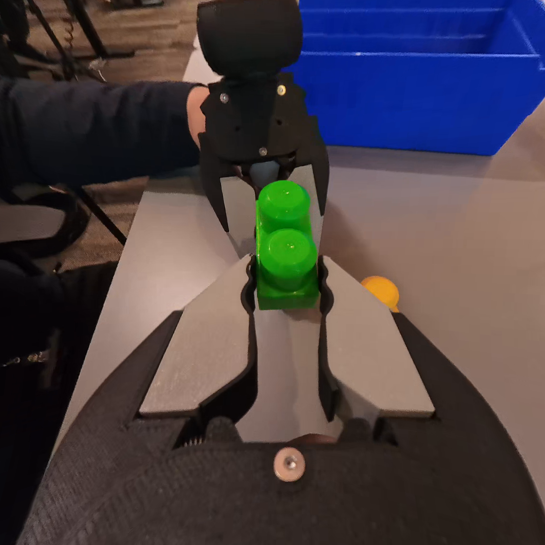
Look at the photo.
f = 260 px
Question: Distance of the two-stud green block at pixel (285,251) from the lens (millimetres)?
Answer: Maybe 117 mm.

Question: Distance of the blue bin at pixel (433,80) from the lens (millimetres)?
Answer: Maybe 256 mm.

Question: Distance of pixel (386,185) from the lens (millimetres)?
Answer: Maybe 302 mm.

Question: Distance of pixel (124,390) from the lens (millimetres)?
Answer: Maybe 68 mm.

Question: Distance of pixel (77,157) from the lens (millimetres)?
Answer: Maybe 316 mm.

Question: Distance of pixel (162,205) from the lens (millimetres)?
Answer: Maybe 320 mm.

